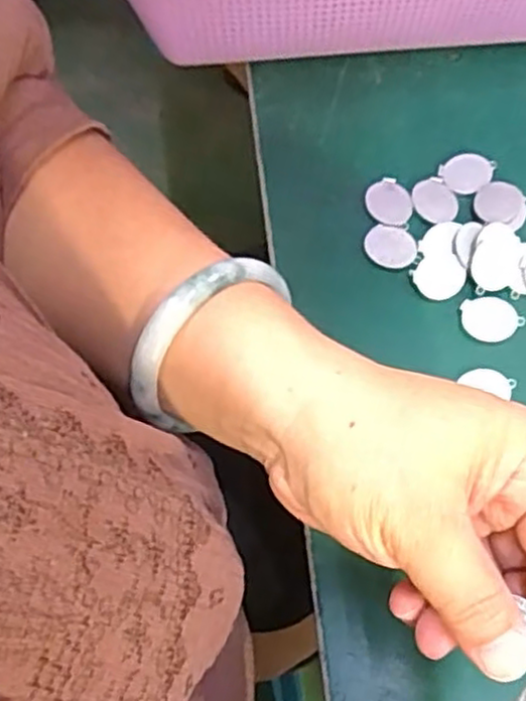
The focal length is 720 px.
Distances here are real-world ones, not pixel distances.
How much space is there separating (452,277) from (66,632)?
0.787 ft

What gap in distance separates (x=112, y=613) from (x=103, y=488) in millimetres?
30

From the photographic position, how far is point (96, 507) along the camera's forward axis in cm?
17.4

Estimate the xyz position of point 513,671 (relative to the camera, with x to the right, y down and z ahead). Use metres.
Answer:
(0.072, 0.092, 0.191)

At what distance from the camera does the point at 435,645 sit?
0.675 ft

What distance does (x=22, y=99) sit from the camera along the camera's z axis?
0.926ft

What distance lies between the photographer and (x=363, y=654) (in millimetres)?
270

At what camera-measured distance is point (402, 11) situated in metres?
0.352

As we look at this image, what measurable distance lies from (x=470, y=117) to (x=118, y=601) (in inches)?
12.18

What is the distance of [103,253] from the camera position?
0.255 m

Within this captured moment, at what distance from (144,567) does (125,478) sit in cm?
2.3

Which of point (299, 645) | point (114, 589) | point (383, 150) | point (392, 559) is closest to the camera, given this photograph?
point (114, 589)

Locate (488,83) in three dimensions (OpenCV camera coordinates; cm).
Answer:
(12.0, -14.0, 38.8)

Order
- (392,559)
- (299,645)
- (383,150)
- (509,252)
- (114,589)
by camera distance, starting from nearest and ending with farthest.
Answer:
(114,589)
(392,559)
(509,252)
(383,150)
(299,645)

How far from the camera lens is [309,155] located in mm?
371

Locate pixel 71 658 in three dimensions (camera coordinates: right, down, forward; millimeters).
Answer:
(-43, 70, 161)

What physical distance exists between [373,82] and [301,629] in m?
0.478

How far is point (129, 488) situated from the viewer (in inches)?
7.32

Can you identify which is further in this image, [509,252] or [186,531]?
[509,252]

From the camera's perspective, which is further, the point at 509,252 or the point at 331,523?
the point at 509,252

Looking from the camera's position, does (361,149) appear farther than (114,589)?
Yes

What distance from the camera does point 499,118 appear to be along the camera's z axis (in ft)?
1.238

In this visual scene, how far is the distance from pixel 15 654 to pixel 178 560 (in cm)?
5.6
